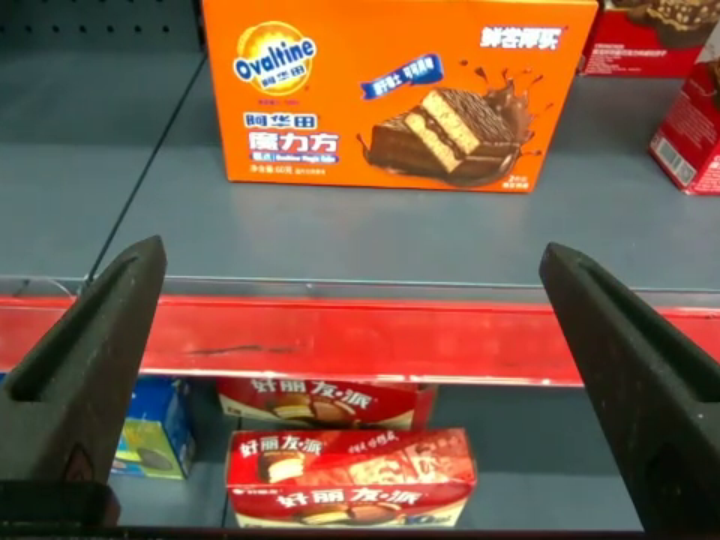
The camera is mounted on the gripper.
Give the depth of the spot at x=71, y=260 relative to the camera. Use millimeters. 235 millimeters
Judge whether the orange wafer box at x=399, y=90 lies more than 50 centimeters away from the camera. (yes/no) No
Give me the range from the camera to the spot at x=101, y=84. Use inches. 14.9 inches
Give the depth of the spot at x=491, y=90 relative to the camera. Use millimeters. 250 millimeters
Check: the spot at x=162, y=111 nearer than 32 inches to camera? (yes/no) Yes
